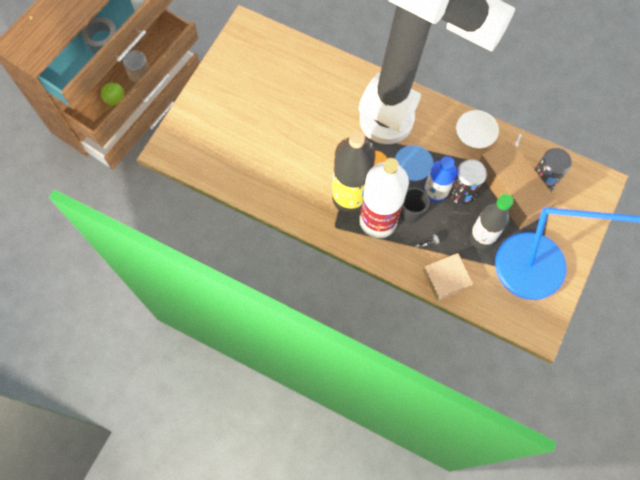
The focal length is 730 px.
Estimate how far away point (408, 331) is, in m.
2.555
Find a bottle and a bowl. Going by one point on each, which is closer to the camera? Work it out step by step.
Bottle: pixel (491, 223), depth: about 158.7 cm
Bowl: pixel (477, 129), depth: about 183.0 cm
Comparison: 158.7 < 183.0
Closer: bottle
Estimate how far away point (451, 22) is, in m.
1.526
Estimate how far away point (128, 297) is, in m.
2.589
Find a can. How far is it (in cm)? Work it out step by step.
Location: (468, 182)
Opposite edges: (456, 176), (479, 188)
Apparent size = sqrt((479 - 456)^2 + (188 - 176)^2) = 26 px
Actual size: about 5.9 cm
Depth = focal length * actual size / apparent size = 730 * 5.9 / 26 = 165.7 cm
